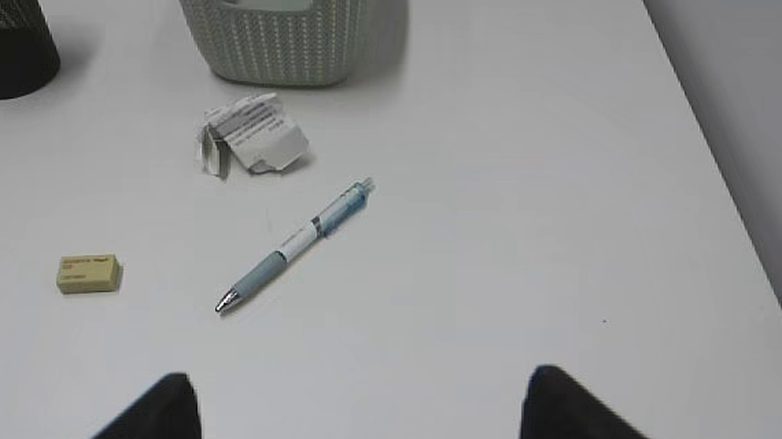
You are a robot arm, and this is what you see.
**Question:** Should the camera swing right or left to carry the eraser away from the centre of the view?
**Answer:** right

**Question:** If the camera were rotated 180 degrees about its viewing axis, would the eraser appear to the right of the gripper?
**Answer:** yes

**Question:** Imagine wiping the image blank with a sideways stroke beginning at the left border. Does the basket near column 264, row 30 vanish ahead of the centre point?
**Answer:** yes

**Question:** Where, left or right, would the basket near column 264, row 30 be in a top-bottom flipped copy of the picture?
**Answer:** left

